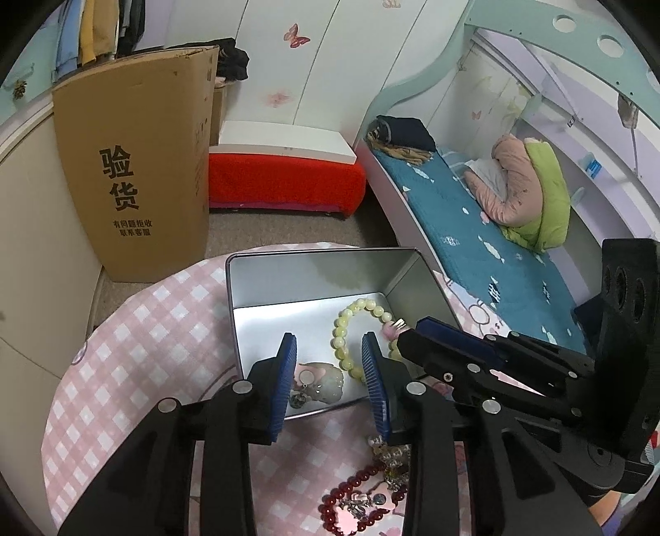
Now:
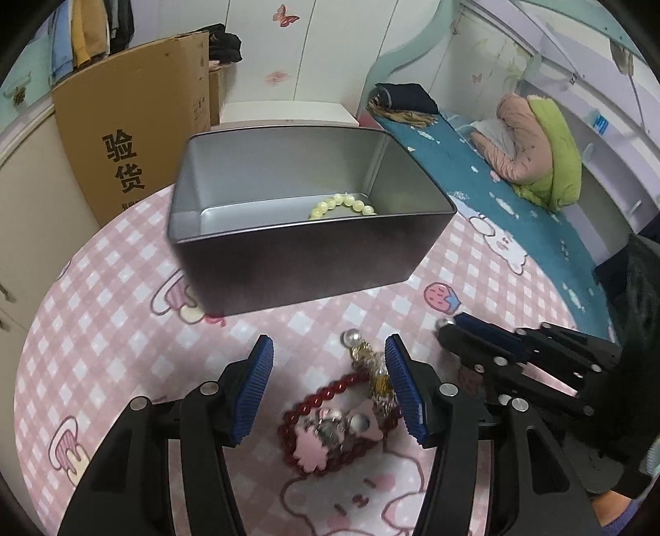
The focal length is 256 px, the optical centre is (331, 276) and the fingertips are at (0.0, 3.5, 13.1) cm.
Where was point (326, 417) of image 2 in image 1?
[356, 499]
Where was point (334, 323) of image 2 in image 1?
[360, 428]
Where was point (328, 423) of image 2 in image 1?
[358, 503]
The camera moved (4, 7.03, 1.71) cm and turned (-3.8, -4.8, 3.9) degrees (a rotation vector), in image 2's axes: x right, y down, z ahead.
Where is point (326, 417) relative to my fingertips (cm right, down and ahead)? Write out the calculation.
Same point in image 1: (356, 499)
Lens distortion: too large to triangulate
Depth by eye ≈ 11.4 cm
Right of the camera ≈ -0.3 cm
Down from the camera ≈ 7.0 cm
From the fingertips = (right, down, depth) - fingertips = (-0.3, 7.0, 11.4) - (0.0, 3.5, 13.1) = (-0.3, 3.5, -1.7) cm
Between the fingers? no
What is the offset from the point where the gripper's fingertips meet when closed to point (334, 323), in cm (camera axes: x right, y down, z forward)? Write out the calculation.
Same point in image 1: (360, 428)
Lens distortion: too large to triangulate
Depth by eye ≈ 15.1 cm
Right of the camera = (x - centre x) · depth / focal length = (334 - 331) · 15.1 / 256 = 0.2 cm
Down from the camera = (y - centre y) · depth / focal length = (323 - 276) · 15.1 / 256 = 2.8 cm
From the fingertips = (right, down, depth) - fingertips = (0.2, 2.8, 15.1) - (0.0, 3.5, 13.1) = (0.2, -0.7, 2.0) cm
Between the fingers? no
